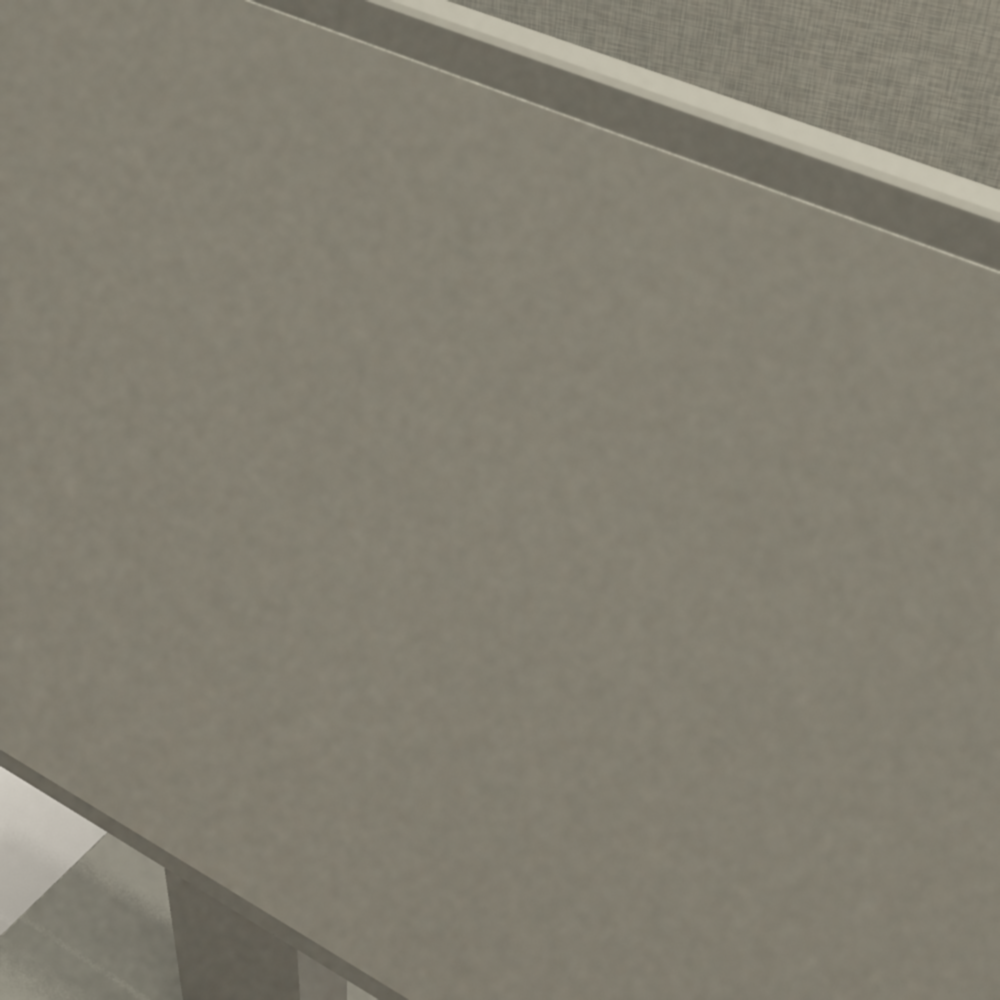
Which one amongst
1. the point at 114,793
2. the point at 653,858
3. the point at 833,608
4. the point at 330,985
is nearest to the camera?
the point at 833,608

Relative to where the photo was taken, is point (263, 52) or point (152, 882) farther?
point (152, 882)

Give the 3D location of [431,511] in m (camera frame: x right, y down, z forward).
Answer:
(-0.015, 0.002, 0.371)

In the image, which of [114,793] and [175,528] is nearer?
[175,528]

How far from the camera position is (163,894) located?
0.67 metres

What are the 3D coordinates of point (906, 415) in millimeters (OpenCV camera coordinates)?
(68, -14, 287)

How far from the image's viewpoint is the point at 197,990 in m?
0.61

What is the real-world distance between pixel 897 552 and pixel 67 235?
0.653 feet

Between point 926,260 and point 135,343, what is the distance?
0.20 metres

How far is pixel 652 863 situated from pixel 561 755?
0.03 m

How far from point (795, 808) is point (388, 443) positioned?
114 millimetres

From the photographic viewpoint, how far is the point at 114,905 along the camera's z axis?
667 mm

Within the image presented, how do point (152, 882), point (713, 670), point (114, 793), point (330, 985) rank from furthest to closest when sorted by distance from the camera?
point (152, 882), point (330, 985), point (114, 793), point (713, 670)

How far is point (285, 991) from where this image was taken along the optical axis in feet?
1.87

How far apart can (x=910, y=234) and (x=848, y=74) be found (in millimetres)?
876

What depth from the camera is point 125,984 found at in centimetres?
64.2

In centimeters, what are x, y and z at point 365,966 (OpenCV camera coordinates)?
(-3.9, 13.6, 50.6)

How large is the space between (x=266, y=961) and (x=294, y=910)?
0.06 meters

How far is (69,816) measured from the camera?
709 millimetres

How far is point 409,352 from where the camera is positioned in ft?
1.14

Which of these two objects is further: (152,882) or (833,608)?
(152,882)

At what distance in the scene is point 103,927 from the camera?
25.96 inches

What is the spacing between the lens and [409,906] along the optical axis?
472 mm
